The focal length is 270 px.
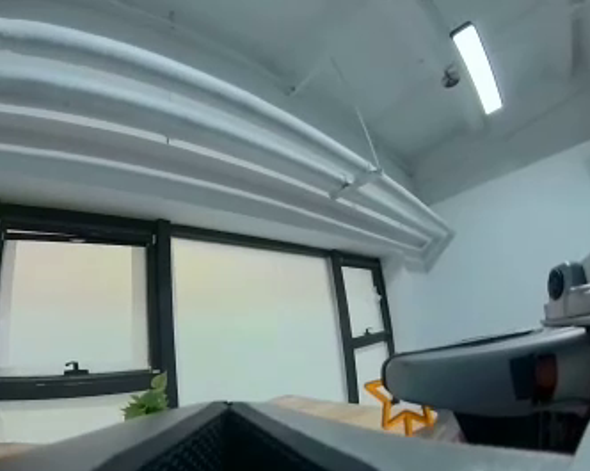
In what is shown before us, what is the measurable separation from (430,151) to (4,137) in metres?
4.359

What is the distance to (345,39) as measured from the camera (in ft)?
6.520

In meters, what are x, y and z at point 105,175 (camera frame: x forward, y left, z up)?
(0.988, 0.816, 0.294)

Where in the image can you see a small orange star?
(402, 409)

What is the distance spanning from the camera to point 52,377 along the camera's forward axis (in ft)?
2.429

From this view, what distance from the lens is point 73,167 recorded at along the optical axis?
889 mm

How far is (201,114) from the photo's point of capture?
106.8 cm

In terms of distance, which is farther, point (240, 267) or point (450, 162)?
point (450, 162)

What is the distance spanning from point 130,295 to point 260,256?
0.939 metres

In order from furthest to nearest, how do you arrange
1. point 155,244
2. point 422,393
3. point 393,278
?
1. point 393,278
2. point 155,244
3. point 422,393

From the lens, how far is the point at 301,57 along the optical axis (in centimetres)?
204.8

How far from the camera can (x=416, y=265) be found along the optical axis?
10.803 feet

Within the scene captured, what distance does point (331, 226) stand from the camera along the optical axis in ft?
7.021

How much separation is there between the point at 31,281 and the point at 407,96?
3.431 metres

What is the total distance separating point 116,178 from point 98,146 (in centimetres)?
18.5

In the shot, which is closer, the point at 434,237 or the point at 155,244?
the point at 155,244

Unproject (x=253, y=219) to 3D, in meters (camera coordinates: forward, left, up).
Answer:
(1.594, 0.245, 0.098)

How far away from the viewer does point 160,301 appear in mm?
1199
